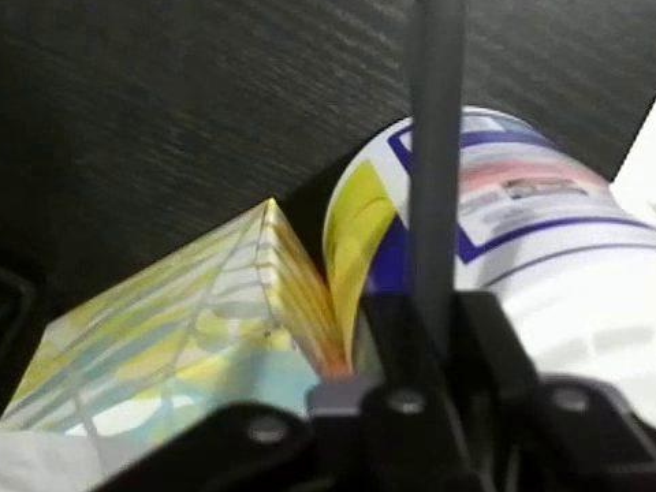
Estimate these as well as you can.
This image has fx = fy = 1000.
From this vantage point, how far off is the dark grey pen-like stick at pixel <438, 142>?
6.1 inches.
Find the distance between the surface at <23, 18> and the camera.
15.0 inches.
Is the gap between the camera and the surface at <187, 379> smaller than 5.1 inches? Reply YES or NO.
NO.
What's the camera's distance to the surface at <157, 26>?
15.3 inches.
